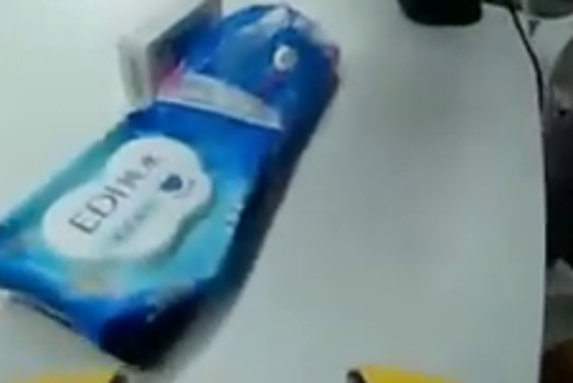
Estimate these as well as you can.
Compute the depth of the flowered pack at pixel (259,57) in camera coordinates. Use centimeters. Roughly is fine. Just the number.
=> 38
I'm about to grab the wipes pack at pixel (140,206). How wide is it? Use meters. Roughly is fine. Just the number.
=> 0.12
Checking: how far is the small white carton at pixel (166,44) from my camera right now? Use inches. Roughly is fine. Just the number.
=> 16
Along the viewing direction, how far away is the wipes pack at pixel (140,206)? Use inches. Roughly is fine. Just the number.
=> 12
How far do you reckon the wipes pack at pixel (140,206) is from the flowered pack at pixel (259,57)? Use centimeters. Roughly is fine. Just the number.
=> 15
